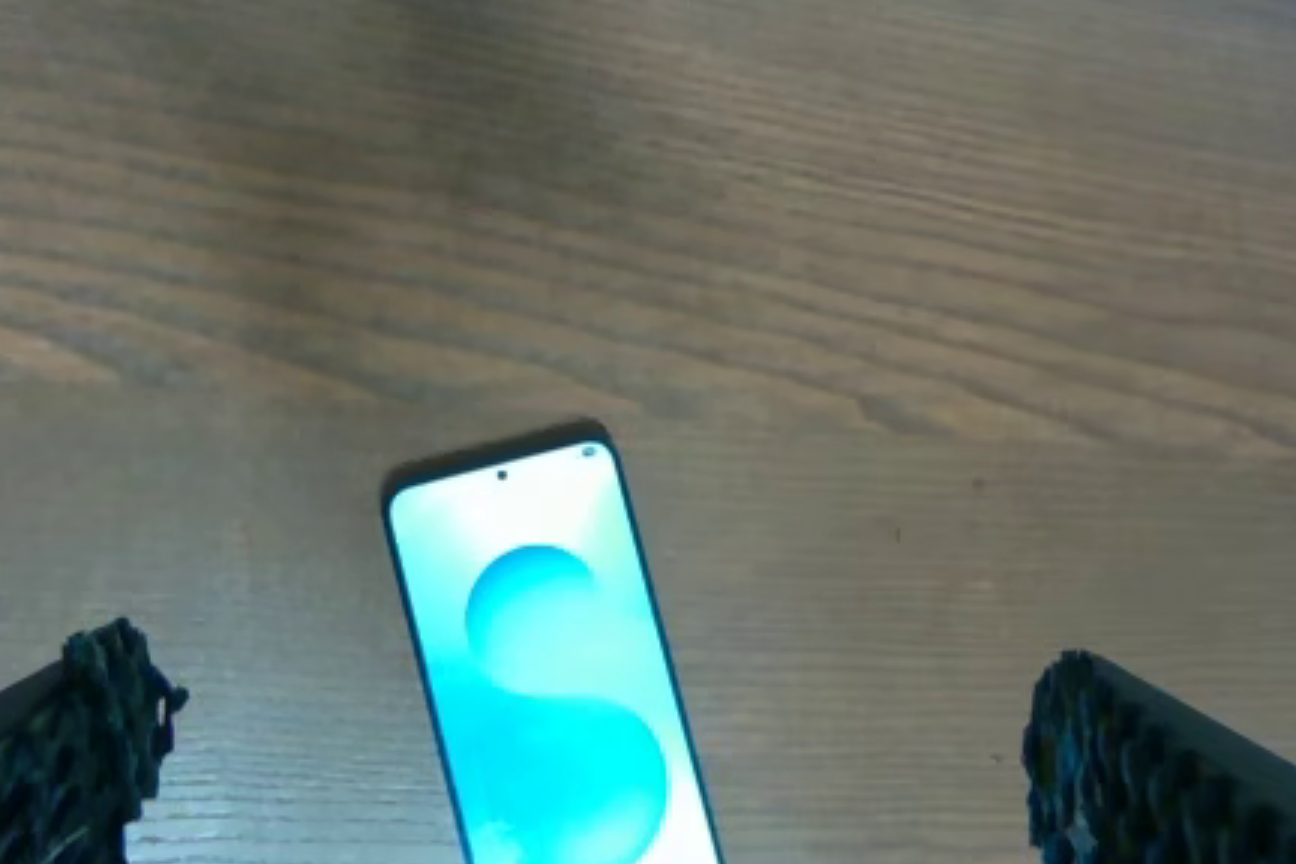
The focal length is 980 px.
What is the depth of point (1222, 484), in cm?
38.4
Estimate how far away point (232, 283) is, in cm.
29.6
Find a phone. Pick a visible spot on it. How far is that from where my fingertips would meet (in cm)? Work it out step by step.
Where the fingertips would meet: pixel (586, 708), depth ≈ 9.5 cm
Phone: pixel (583, 823), depth ≈ 29.0 cm
Forward = object depth - fingertip depth = 29.0 - 9.5 = 19.5 cm
Right of the fingertips ≈ -0.3 cm
Down from the fingertips ≈ 10.3 cm
Straight-line distance = √(forward² + right² + down²) = √(19.5² + (-0.3)² + 10.3²) = 22.1 cm
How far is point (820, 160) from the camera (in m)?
0.358
